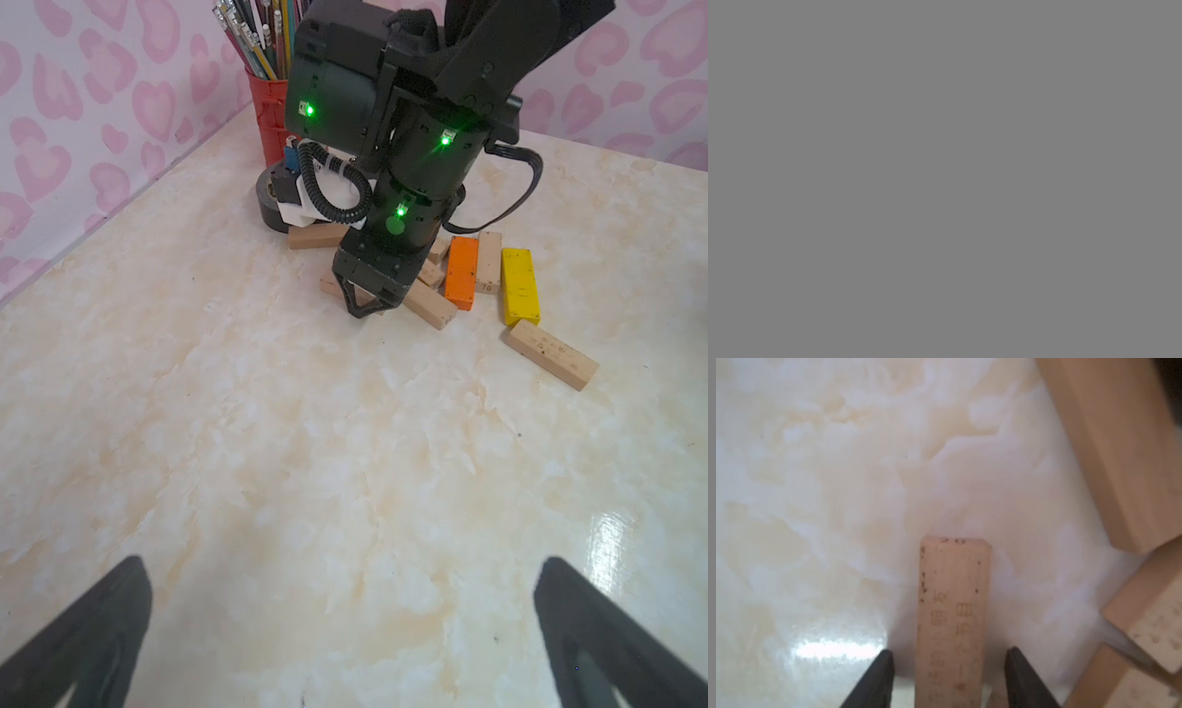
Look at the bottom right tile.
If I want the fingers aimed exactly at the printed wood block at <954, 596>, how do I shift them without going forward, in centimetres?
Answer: 0.2 cm to the right / 3.6 cm up
